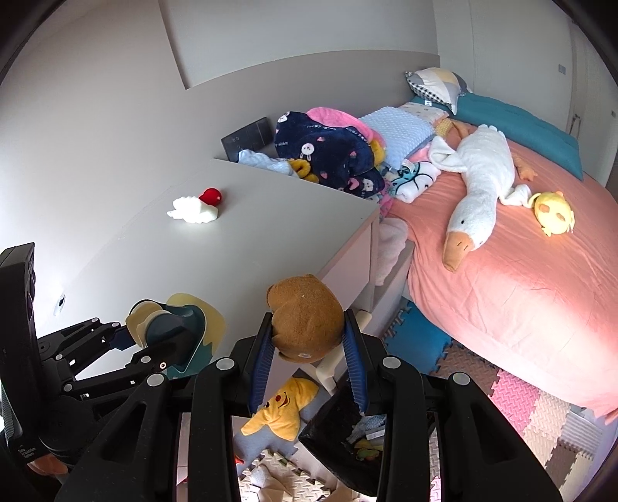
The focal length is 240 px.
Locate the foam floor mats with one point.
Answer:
(533, 406)

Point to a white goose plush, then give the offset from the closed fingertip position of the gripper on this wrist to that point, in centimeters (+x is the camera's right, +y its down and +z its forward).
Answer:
(479, 182), offset (56.6, -29.5, 47.8)

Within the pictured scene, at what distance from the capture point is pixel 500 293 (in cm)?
52.5

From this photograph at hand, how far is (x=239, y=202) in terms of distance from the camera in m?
0.393

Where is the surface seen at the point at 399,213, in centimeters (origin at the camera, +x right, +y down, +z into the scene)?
(28.0, -14.3, 69.1)

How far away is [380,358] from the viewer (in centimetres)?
7.9

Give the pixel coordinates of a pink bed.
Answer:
[522, 278]

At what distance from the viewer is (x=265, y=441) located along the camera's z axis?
28.20 inches

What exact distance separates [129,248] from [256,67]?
0.597 metres

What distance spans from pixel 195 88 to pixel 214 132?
143mm

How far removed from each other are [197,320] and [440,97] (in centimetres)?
174.6

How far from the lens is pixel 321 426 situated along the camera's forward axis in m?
0.580

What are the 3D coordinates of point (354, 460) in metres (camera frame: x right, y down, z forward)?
(0.155, 0.687, 0.582)

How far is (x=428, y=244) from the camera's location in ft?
2.107

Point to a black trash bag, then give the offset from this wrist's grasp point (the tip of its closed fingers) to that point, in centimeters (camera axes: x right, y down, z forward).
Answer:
[345, 433], offset (12.6, 57.5, 53.6)

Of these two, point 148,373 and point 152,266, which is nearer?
point 148,373

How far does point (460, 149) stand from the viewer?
73.7 cm

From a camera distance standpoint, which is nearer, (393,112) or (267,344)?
(267,344)

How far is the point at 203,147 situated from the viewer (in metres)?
0.540

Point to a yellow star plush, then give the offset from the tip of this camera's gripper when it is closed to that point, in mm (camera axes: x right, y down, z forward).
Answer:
(280, 409), offset (-103, 503, 598)

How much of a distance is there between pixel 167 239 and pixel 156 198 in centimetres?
22.2

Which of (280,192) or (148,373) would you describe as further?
(280,192)

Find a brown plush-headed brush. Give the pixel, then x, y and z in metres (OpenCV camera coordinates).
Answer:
(305,317), at (-0.001, 0.026, 0.105)
